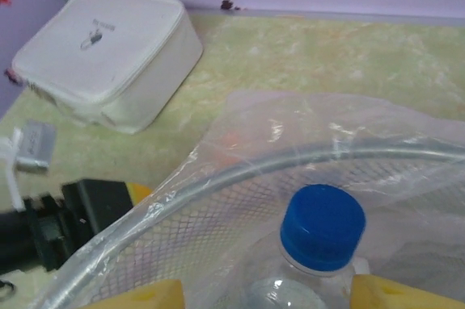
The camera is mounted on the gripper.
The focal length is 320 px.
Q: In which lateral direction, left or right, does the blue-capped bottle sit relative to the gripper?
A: Right.
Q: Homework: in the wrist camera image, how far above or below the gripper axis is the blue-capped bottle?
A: 1.0 cm up.
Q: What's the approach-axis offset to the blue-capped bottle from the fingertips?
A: 2.7 cm.
